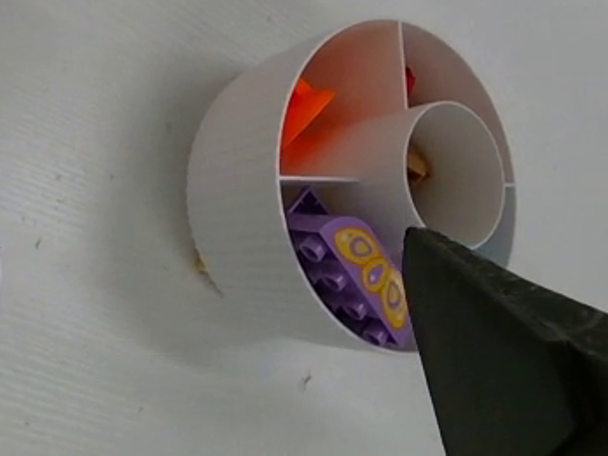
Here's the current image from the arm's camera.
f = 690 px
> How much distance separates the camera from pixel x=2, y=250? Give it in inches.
10.9 in
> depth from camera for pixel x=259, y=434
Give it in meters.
0.356 m
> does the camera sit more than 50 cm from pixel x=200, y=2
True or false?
false
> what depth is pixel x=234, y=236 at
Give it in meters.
0.280 m
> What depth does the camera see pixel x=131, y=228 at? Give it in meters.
0.315 m
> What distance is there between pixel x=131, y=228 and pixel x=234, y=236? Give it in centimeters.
6.3 cm
